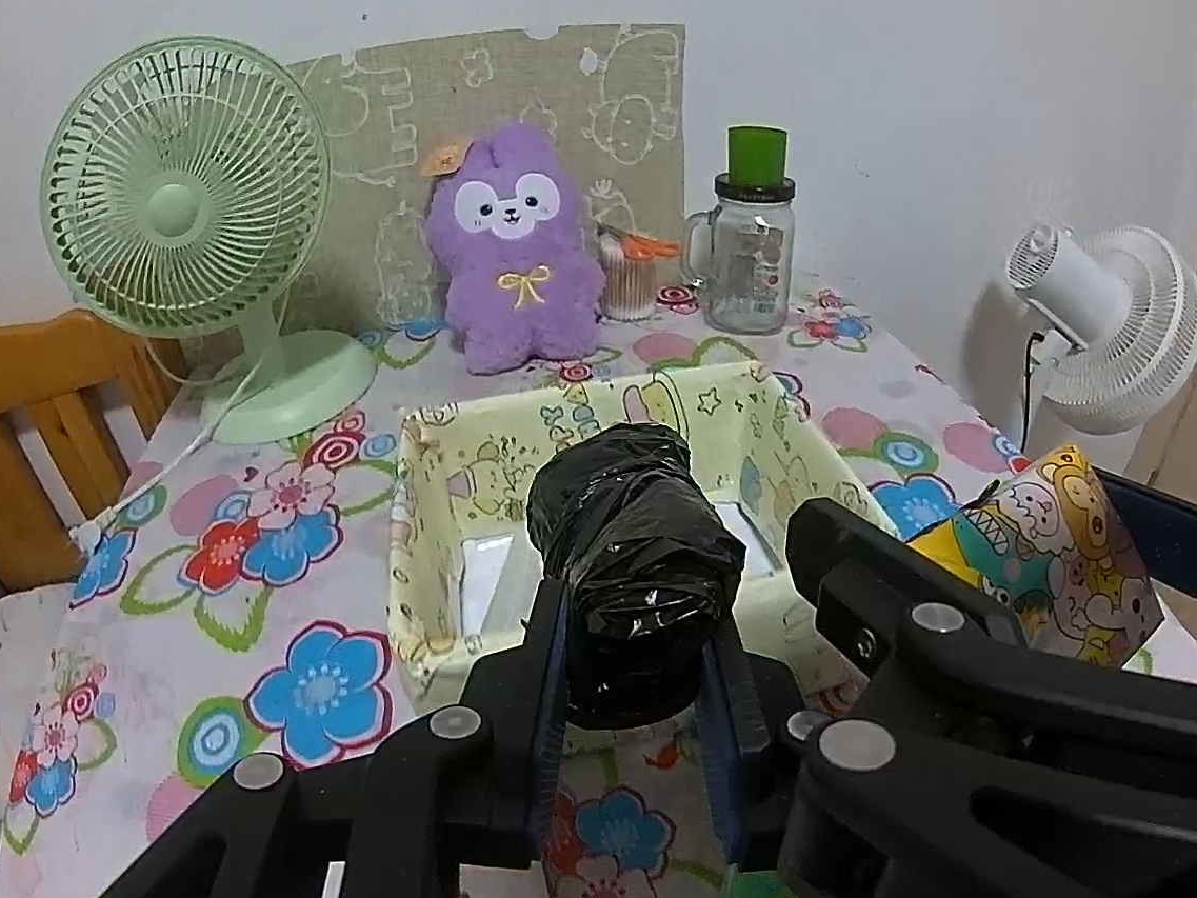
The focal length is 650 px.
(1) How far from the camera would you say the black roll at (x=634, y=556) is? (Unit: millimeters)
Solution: 106
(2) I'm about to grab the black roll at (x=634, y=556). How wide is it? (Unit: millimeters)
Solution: 31
